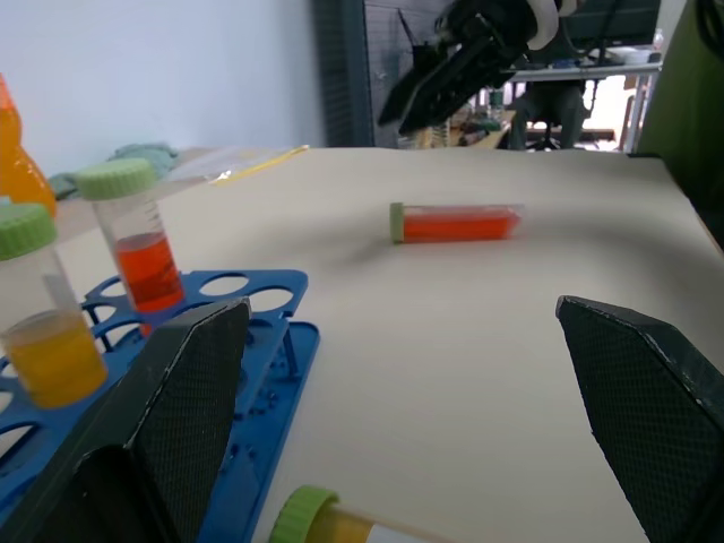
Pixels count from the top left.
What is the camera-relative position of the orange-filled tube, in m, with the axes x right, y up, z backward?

(0.042, 0.044, -0.381)

